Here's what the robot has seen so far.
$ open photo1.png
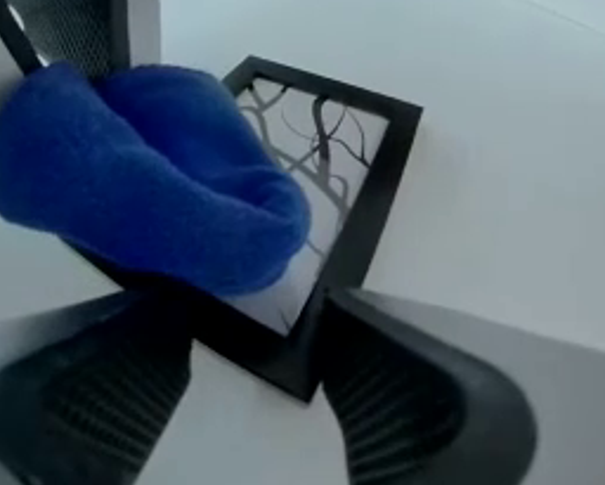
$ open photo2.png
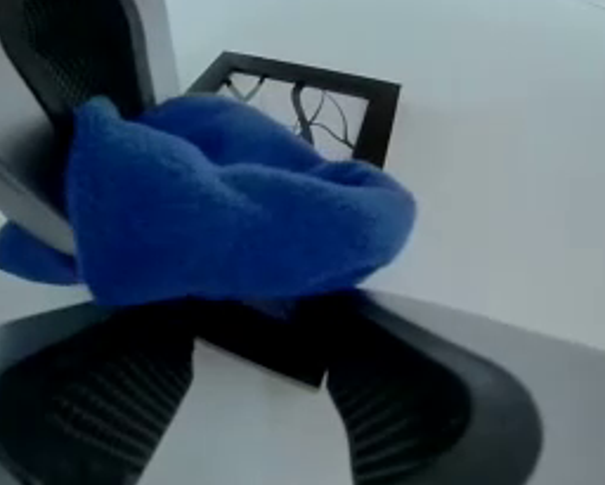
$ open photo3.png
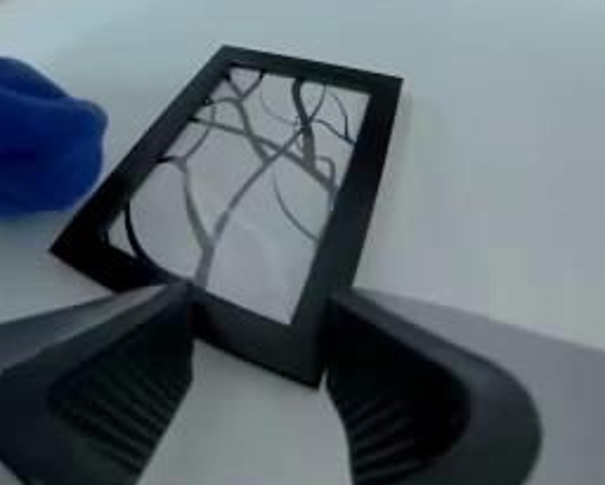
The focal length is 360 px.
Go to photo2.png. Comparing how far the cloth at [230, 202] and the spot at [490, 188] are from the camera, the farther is the spot at [490, 188].
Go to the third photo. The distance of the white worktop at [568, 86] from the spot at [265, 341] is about 22.9cm.
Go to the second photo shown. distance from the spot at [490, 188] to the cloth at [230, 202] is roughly 13.6cm
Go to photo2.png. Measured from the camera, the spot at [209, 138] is 9.6cm away.
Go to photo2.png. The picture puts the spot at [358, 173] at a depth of 9.2cm.
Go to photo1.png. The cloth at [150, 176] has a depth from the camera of 9.3cm.
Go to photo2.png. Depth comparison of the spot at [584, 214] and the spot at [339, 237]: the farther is the spot at [584, 214].
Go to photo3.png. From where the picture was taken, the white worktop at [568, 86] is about 18.8cm away.
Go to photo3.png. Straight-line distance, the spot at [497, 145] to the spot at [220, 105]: 14.4cm.
